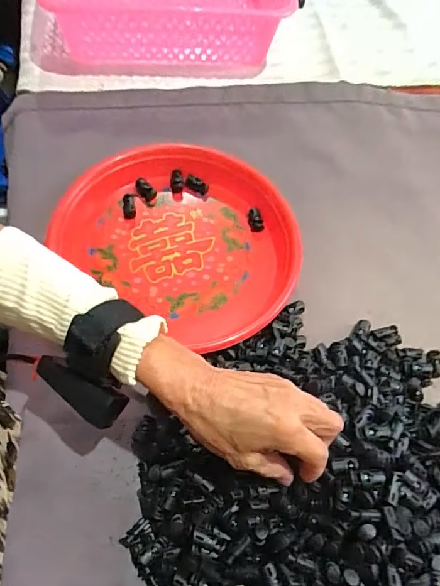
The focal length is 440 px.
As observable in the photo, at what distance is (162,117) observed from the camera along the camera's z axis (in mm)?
619

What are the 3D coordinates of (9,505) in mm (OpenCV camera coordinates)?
(-180, 181, 330)

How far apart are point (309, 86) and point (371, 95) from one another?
0.283 feet

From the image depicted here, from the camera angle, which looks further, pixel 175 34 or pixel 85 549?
pixel 175 34

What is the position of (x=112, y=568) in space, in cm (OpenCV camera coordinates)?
(-9.0, 23.0, 31.9)

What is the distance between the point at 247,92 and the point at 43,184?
28.9cm

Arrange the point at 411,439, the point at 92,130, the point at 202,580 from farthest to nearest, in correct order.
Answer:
the point at 92,130 > the point at 411,439 > the point at 202,580

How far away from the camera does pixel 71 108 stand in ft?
2.006

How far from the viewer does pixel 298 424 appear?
285 mm

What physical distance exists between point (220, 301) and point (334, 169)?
24.9 cm

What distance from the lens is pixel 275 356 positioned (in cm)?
41.6

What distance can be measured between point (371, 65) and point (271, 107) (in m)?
0.173

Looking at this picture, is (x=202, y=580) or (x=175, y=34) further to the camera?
(x=175, y=34)

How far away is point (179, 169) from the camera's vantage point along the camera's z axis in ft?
1.800

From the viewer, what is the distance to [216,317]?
1.600ft

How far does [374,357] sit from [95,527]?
301 millimetres

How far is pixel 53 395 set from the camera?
397mm

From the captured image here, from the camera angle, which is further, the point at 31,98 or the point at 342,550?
the point at 31,98

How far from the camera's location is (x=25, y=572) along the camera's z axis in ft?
1.002

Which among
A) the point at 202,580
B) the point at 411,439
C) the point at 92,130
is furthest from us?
the point at 92,130

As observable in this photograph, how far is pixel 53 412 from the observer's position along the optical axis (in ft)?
1.273

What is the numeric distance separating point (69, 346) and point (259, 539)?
20.2cm

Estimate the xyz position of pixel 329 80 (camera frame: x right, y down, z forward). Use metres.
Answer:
(0.139, -0.262, 0.678)
